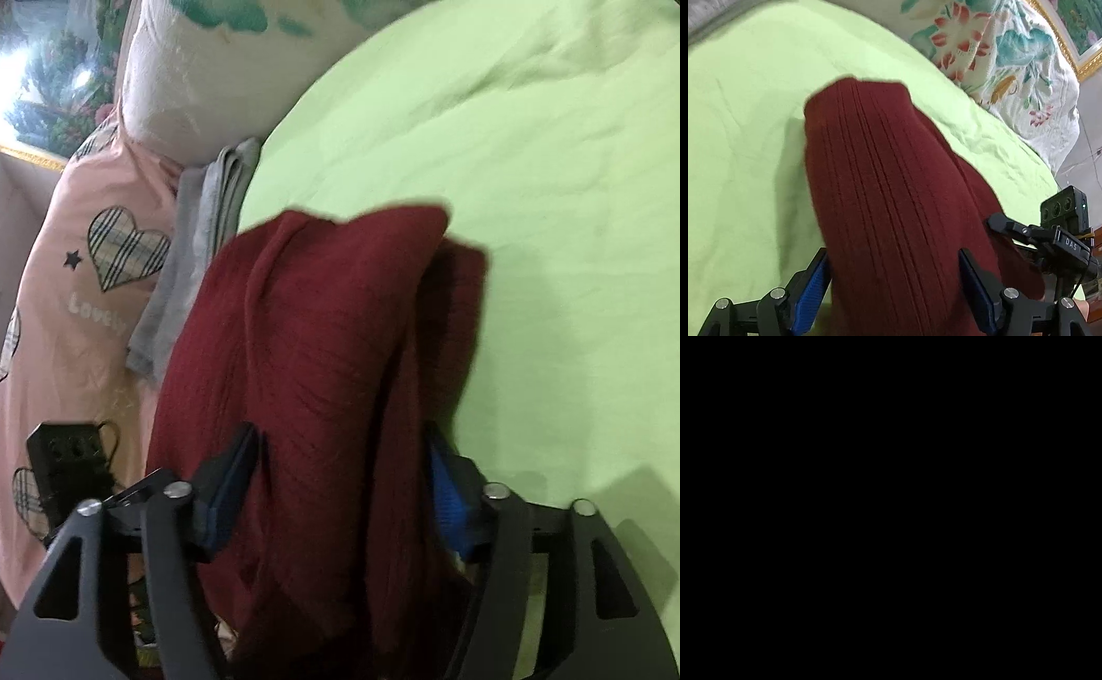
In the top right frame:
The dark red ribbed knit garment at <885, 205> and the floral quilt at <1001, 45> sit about 23.9 inches from each other.
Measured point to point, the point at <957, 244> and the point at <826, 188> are 3.2 inches apart.
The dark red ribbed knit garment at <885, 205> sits 4.1 inches from the camera.
